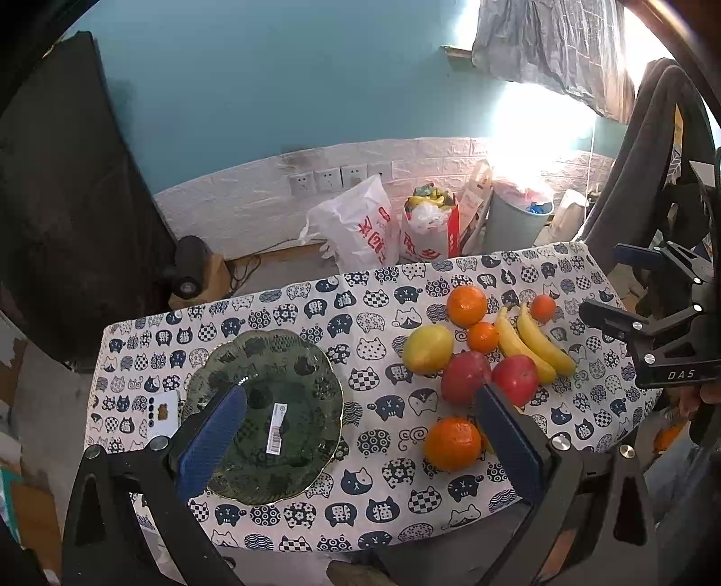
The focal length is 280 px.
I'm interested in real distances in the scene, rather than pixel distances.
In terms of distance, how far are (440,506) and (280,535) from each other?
197 millimetres

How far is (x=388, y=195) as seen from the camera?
916mm

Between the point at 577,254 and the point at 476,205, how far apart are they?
1.528 feet

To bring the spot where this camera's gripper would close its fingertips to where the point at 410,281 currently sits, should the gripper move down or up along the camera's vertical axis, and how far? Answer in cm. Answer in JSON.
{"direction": "up", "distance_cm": 7.3}

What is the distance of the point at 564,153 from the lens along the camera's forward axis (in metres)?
0.788

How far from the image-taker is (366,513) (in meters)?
0.256

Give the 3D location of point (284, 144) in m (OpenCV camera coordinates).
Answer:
(-0.226, -0.484, 0.717)

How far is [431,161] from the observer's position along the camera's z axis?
0.826 m

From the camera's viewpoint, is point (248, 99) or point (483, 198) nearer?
point (248, 99)

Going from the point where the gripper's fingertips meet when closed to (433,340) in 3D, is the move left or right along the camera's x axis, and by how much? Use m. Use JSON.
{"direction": "right", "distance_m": 0.096}

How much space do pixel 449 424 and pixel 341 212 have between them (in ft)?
2.206

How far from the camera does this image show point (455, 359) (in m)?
0.334

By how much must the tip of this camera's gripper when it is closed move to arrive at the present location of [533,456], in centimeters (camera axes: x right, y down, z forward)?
(5.4, 1.2, -6.7)

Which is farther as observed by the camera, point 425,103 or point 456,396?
point 425,103

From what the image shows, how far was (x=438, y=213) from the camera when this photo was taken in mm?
746

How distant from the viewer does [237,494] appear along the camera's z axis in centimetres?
25.9

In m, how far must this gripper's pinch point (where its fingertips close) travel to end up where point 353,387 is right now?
0.234

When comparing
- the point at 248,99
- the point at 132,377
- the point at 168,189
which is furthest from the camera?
the point at 168,189

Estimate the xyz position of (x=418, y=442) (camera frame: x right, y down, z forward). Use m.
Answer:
(0.075, 0.174, 0.311)

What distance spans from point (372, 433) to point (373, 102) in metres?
0.819

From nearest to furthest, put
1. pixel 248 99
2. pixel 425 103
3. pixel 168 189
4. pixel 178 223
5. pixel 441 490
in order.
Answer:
pixel 441 490
pixel 248 99
pixel 425 103
pixel 168 189
pixel 178 223

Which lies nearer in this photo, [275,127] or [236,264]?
[275,127]

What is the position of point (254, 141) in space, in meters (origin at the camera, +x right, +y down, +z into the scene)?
(-0.314, -0.491, 0.686)

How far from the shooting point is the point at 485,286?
448 millimetres

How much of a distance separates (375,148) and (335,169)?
14.7 centimetres

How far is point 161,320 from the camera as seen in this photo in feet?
1.435

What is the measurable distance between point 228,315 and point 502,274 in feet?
1.615
